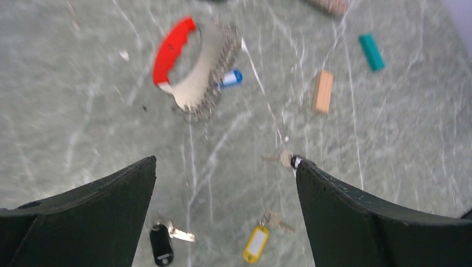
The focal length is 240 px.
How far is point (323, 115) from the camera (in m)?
0.405
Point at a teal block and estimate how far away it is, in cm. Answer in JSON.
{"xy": [366, 39], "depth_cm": 46.7}
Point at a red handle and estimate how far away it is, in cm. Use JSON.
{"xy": [174, 41], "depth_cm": 33.9}
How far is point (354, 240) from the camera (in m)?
0.076
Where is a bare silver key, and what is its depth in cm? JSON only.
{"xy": [177, 233], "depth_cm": 29.3}
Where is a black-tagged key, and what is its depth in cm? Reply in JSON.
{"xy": [161, 242], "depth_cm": 28.3}
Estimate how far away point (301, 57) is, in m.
0.419
